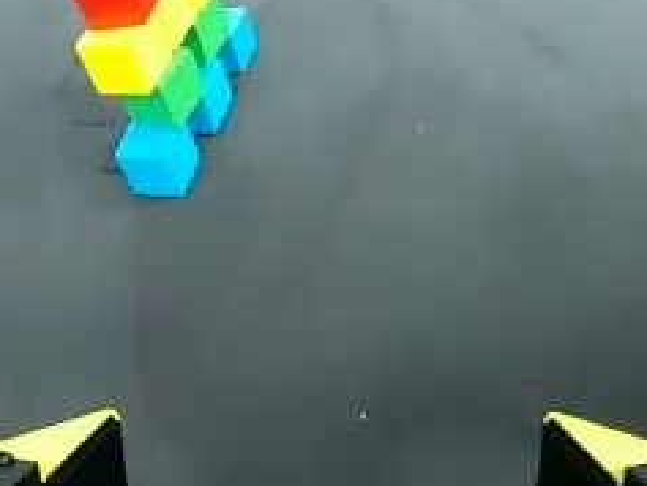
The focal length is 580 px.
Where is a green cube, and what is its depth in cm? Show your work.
Pixel: (173, 102)
Edge pixels: (142, 122), (197, 72)
Apparent size = √((197 - 142)² + (122 - 72)²) = 74 px
Real size ≈ 3.7 cm
Depth = focal length × real size / apparent size = 580 × 3.7 / 74 = 29.0 cm
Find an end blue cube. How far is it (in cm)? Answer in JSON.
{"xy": [238, 50], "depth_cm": 33.4}
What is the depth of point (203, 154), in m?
0.309
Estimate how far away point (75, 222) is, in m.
0.292
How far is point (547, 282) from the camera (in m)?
0.241
